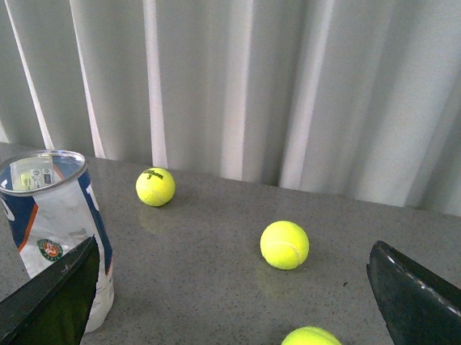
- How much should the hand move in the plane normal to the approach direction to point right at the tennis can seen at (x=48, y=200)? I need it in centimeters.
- The in-plane displacement from the gripper axis to the tennis can seen at (x=48, y=200) amounts to 13.4 centimeters to the left and 7.8 centimeters down.
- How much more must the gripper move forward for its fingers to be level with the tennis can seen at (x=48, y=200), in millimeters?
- The approach-axis offset between the TCP and the tennis can seen at (x=48, y=200) is 140 millimeters.
